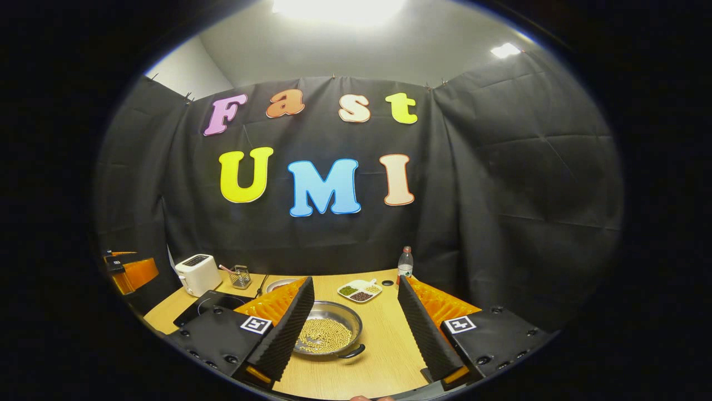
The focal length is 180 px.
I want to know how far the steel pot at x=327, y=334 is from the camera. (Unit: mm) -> I'd estimate 394 millimetres.
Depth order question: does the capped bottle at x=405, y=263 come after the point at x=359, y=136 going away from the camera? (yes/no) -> no
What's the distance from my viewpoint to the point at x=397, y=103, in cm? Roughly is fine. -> Close to 89 centimetres.
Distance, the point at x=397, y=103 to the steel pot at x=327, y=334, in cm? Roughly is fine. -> Approximately 128 centimetres.
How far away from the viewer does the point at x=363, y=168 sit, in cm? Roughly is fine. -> 89 centimetres.
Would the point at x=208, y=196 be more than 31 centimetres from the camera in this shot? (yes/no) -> yes
